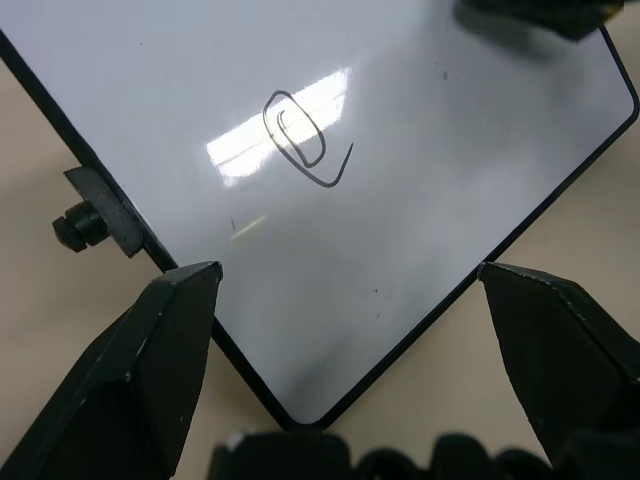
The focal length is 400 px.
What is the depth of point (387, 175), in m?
0.162
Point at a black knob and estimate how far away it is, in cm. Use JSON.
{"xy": [83, 227], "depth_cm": 11.3}
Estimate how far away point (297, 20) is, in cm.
14.8
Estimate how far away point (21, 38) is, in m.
0.109
